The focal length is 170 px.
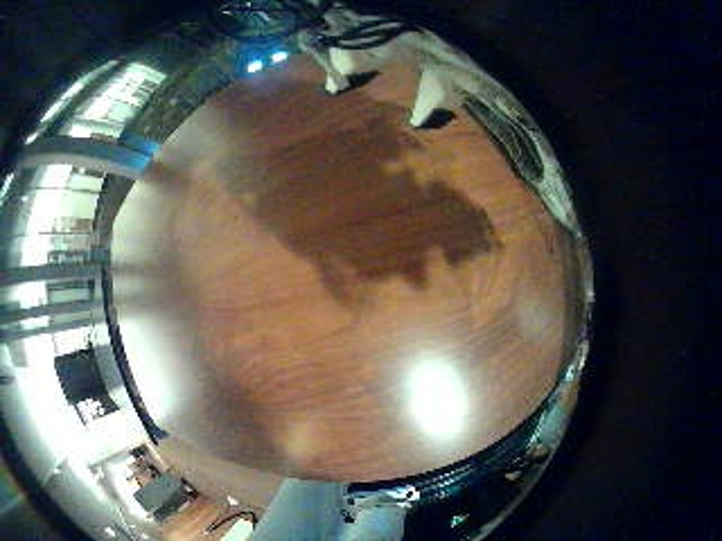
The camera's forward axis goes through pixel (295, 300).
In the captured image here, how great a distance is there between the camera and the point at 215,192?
151mm

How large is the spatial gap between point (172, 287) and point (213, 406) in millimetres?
161

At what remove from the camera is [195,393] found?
0.625ft

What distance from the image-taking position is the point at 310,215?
118 mm

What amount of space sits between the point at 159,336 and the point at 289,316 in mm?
224

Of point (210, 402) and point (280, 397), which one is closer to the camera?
point (280, 397)

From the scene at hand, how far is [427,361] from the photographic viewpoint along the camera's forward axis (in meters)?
0.095

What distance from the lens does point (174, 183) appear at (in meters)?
0.181

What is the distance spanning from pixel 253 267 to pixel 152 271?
0.640ft

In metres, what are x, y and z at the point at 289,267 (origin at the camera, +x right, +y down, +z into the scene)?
(-0.003, -0.025, 0.127)

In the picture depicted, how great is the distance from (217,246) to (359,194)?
0.133m

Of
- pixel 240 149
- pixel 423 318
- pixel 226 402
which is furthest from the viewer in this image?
pixel 226 402

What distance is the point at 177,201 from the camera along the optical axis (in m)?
0.178

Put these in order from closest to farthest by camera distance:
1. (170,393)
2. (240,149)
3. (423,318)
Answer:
(423,318) → (240,149) → (170,393)

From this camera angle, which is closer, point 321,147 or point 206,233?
point 321,147

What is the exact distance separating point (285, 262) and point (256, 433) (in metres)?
0.188

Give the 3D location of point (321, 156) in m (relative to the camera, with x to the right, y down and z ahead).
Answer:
(0.022, -0.117, 0.110)

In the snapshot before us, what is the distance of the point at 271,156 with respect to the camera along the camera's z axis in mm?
125

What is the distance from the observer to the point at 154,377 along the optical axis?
0.793ft

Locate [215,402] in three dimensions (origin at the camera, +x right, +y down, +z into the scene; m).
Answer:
(-0.096, 0.126, 0.176)

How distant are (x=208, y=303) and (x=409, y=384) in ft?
0.630

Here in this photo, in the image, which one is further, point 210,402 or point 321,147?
point 210,402

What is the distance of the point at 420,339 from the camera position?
0.097m
